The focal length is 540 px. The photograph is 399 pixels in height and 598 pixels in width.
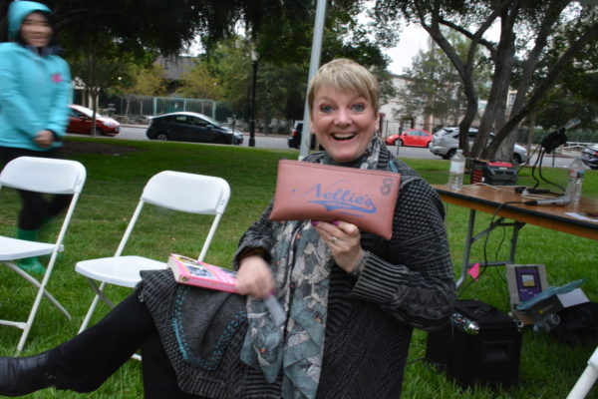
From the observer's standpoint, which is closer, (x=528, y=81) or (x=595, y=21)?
(x=595, y=21)

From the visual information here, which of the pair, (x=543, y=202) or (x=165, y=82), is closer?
(x=543, y=202)

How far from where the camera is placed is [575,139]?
41.8 meters

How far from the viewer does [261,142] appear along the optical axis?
27.9m

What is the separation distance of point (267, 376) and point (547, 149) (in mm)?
2871

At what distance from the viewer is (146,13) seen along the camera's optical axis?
10.5m

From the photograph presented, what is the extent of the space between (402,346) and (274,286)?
1.37 feet

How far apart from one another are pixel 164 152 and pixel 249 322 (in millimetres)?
13673

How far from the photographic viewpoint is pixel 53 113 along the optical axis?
151 inches

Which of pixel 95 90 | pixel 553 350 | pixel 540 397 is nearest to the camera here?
pixel 540 397

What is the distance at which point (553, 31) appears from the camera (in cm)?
1373

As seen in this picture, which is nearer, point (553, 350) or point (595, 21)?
point (553, 350)

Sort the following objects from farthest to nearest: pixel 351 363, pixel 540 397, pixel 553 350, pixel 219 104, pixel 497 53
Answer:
1. pixel 219 104
2. pixel 497 53
3. pixel 553 350
4. pixel 540 397
5. pixel 351 363

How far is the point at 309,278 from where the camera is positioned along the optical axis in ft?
4.83

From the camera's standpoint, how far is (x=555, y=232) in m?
6.98

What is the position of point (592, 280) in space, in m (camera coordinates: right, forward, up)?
(2.51, 4.65, -0.70)

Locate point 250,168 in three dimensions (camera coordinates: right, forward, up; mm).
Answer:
(-1072, 12047, 697)

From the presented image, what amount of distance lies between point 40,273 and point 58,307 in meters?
0.81

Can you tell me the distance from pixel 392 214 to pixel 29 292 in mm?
3007

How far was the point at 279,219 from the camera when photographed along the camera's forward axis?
1.40 metres

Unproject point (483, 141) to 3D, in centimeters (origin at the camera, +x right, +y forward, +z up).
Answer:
(456, 1341, 144)

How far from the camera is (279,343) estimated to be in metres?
1.43

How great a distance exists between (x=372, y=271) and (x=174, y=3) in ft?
30.7
